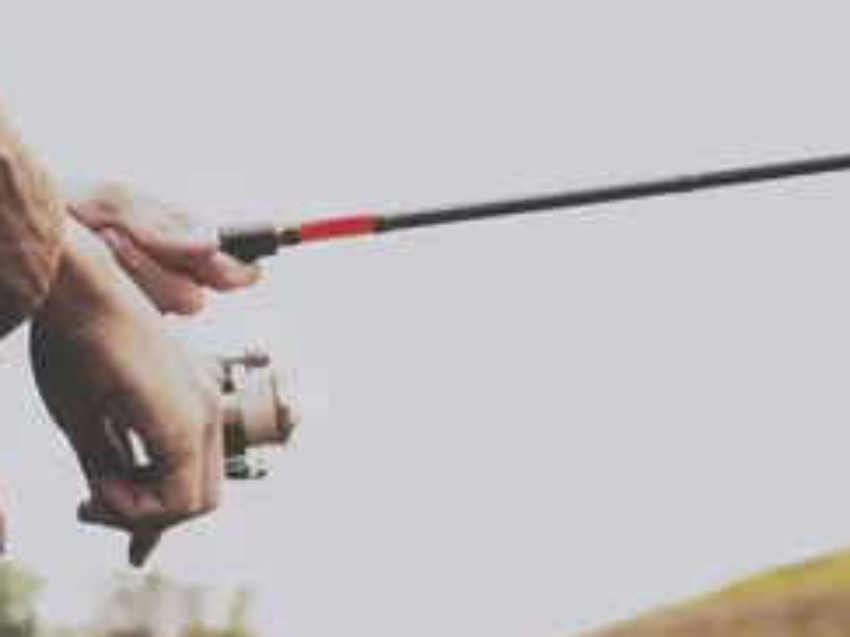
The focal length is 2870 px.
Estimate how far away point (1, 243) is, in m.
1.070
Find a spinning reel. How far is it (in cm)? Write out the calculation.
Location: (253, 414)
Edges: (253, 351), (253, 477)
Span in pixels = 477 - 351 = 126 px
True span: about 6.5 cm
Depth = focal length * true span / span in pixels = 2870 * 6.5 / 126 = 148.1 cm
